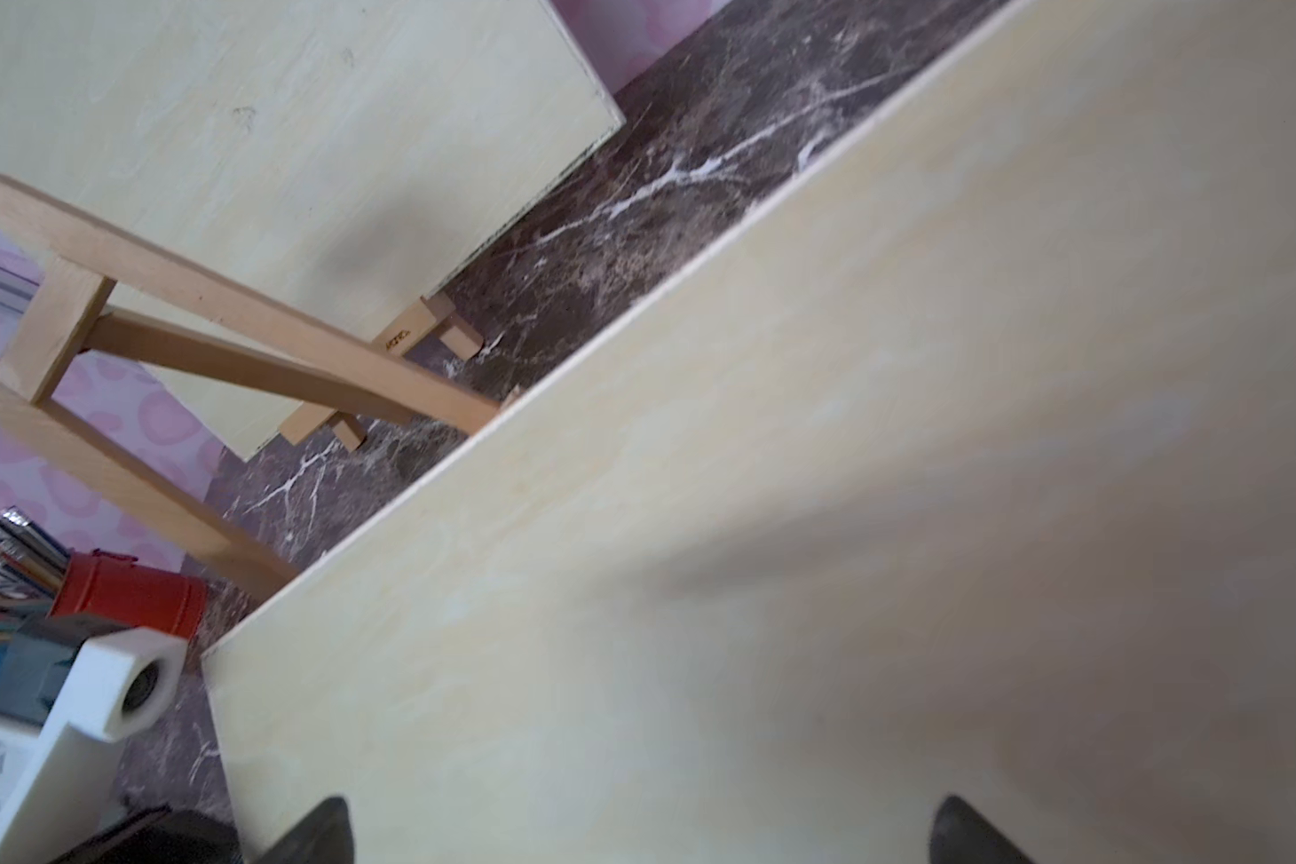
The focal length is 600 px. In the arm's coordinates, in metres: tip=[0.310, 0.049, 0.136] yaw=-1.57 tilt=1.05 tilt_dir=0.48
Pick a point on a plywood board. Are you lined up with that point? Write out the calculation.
Plywood board: pixel (296, 78)
Spot straight below the gripper: (799, 747)
Offset right in the image ≈ -0.257 m
Offset up in the image ≈ 0.332 m
Image right, in the arm's axes = (cos(yaw), sin(yaw)) = (cos(-1.57), sin(-1.57)) = (0.001, -1.000)
Image up, in the arm's axes = (-sin(yaw), cos(yaw)) = (1.000, 0.001)
Move = offset right × image right + offset up × image up = -0.257 × (0.001, -1.000) + 0.332 × (1.000, 0.001) = (0.332, 0.257) m
New position = tip + move = (0.310, 0.049) + (0.332, 0.257) = (0.642, 0.306) m
Length of the move = √(0.332² + 0.257²) = 0.420 m
Lined up (within 0.02 m)? 0.420 ≥ 0.02, so no
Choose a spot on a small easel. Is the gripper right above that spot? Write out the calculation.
Small easel: pixel (367, 382)
Spot straight below the gripper: (799, 747)
Offset right in the image ≈ -0.207 m
Offset up in the image ≈ 0.145 m
Image right, in the arm's axes = (cos(yaw), sin(yaw)) = (cos(-1.57), sin(-1.57)) = (0.001, -1.000)
Image up, in the arm's axes = (-sin(yaw), cos(yaw)) = (1.000, 0.001)
Move = offset right × image right + offset up × image up = -0.207 × (0.001, -1.000) + 0.145 × (1.000, 0.001) = (0.145, 0.207) m
New position = tip + move = (0.310, 0.049) + (0.145, 0.207) = (0.455, 0.256) m
Length of the move = √(0.145² + 0.207²) = 0.253 m
Lined up (within 0.02 m)? 0.253 ≥ 0.02, so no
